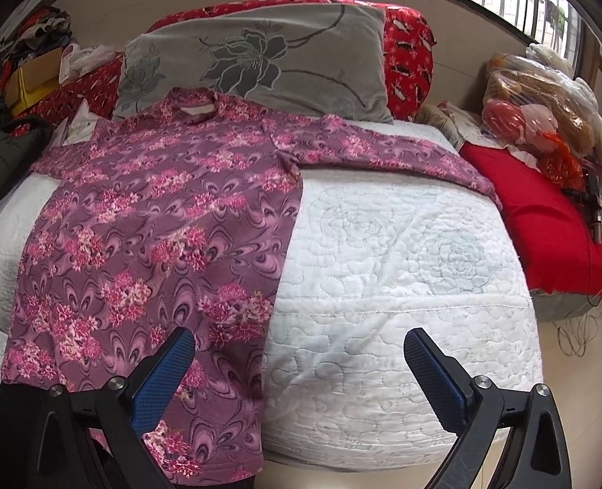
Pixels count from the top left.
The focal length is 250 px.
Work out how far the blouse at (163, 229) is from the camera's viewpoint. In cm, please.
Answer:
~22.9 centimetres
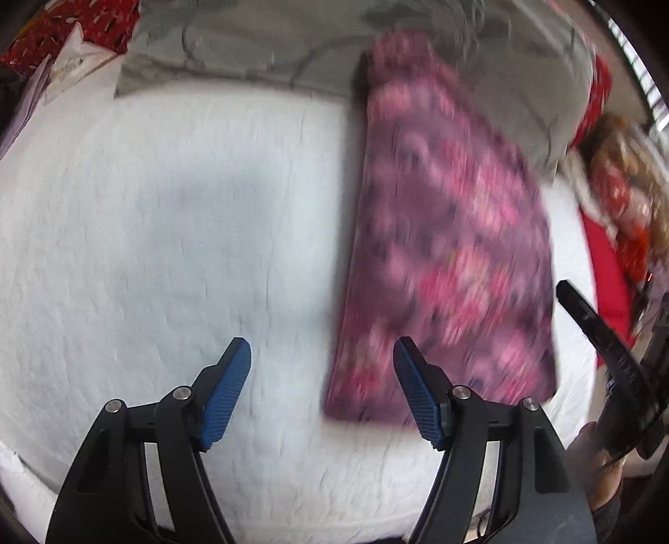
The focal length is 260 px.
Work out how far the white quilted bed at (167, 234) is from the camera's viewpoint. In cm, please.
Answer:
~14.6 centimetres
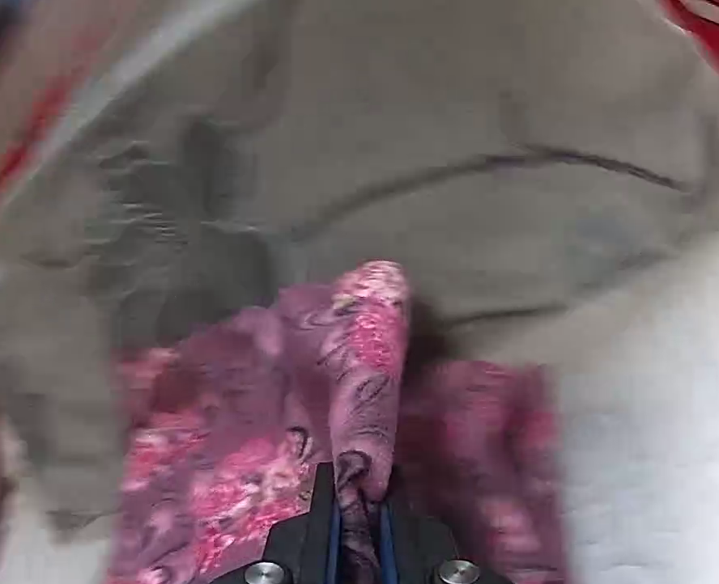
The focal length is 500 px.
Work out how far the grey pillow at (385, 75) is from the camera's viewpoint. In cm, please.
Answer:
~18.9 centimetres
